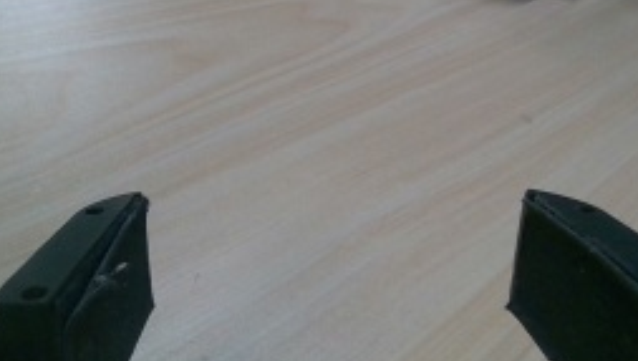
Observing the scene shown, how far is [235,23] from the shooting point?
9.58 inches

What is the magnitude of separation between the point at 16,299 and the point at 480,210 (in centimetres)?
18.1

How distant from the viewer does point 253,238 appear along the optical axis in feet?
0.577

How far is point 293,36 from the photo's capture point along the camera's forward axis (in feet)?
0.823

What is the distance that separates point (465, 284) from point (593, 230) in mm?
108

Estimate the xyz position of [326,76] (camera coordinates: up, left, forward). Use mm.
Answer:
(45, -3, 239)

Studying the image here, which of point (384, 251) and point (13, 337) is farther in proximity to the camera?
point (384, 251)

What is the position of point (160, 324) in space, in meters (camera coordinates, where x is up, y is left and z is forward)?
(-0.040, 0.044, 0.149)

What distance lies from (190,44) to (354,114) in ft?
0.244

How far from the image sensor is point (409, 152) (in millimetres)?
224

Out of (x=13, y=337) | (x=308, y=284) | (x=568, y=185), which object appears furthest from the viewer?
(x=568, y=185)

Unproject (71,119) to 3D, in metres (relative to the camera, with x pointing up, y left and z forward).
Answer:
(0.021, 0.085, 0.183)

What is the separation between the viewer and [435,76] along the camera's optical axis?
0.263 m

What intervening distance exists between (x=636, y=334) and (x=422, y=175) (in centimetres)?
14.6

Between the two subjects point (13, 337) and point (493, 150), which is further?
point (493, 150)

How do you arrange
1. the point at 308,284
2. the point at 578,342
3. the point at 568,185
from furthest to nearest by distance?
the point at 568,185
the point at 308,284
the point at 578,342

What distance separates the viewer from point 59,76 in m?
0.193

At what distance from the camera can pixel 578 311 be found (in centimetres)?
8.4

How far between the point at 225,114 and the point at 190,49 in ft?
0.127

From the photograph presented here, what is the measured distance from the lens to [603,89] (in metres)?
0.303

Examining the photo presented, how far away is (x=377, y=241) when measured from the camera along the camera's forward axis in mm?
190

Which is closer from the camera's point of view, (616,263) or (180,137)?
(616,263)
